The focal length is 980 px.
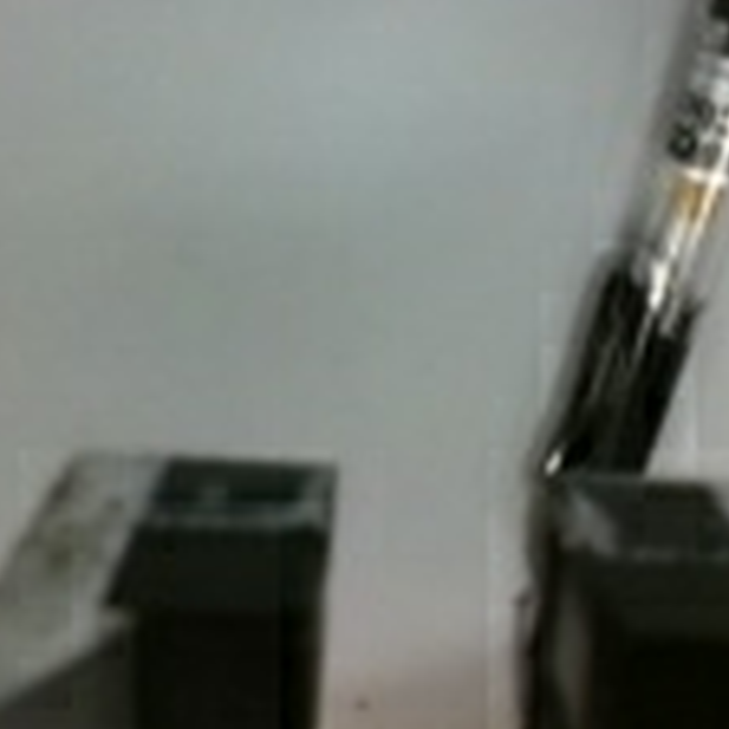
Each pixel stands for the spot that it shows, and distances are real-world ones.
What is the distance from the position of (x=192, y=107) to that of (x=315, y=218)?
2.4cm

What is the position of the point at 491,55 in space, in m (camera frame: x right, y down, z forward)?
(0.017, -0.042, 0.137)

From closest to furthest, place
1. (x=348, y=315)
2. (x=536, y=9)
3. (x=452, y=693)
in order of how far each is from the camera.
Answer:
(x=536, y=9), (x=348, y=315), (x=452, y=693)

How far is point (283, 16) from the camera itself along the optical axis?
0.453 ft

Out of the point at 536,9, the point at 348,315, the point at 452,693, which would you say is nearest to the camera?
the point at 536,9

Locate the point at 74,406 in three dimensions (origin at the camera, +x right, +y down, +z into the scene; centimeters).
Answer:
(-5.0, 0.7, 17.4)

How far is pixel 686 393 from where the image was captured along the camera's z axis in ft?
0.518

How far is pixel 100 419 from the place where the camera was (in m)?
0.175

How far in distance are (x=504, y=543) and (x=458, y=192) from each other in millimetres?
66

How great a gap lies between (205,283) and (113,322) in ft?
0.058

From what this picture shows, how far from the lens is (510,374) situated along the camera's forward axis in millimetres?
160

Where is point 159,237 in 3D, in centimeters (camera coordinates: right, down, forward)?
(-3.2, -2.0, 15.7)

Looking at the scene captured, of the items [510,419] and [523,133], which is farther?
[510,419]

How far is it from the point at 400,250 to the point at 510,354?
0.025 metres

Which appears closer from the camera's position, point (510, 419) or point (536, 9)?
point (536, 9)

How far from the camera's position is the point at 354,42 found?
0.454ft

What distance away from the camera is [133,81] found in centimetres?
14.6

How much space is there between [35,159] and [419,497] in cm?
8.4

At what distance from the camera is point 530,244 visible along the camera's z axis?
14.9cm

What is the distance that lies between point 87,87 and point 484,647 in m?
0.122

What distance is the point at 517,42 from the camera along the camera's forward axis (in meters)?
0.135

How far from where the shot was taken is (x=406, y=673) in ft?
0.641
